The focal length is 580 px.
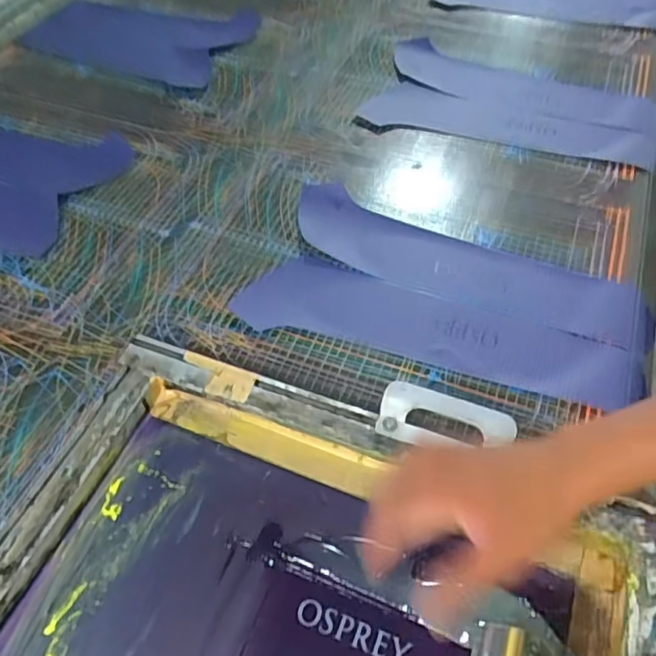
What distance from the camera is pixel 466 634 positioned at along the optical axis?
1.484 feet

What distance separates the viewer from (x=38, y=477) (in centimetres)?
55.7

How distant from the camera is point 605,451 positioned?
0.36 metres

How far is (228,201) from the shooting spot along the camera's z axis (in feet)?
2.53

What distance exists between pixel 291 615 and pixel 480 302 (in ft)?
1.23

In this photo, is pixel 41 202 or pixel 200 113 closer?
pixel 41 202

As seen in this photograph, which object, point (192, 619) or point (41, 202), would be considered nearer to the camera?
point (192, 619)

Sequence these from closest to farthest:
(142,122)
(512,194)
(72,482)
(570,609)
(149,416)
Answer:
1. (570,609)
2. (72,482)
3. (149,416)
4. (512,194)
5. (142,122)

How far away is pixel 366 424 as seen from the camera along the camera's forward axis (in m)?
0.54

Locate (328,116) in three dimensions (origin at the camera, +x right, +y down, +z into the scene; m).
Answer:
(0.000, -0.322, 0.873)

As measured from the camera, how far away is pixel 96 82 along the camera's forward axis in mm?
945

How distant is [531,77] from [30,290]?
31.38 inches

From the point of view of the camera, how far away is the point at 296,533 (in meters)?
0.51

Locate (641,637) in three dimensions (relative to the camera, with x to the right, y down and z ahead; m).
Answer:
(0.234, 0.231, 0.428)

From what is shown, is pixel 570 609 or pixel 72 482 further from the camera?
pixel 72 482

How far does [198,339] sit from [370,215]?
0.27m

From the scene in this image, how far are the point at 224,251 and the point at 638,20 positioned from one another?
0.85 meters

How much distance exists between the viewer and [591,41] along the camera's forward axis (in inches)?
37.39

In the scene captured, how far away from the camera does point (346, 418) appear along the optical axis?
54.8 centimetres

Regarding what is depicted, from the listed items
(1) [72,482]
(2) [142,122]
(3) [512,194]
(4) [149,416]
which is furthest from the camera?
(2) [142,122]

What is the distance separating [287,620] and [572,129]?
72.3 cm

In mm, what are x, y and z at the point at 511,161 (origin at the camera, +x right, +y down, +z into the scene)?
(256, -232, 791)

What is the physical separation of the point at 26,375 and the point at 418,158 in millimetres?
557
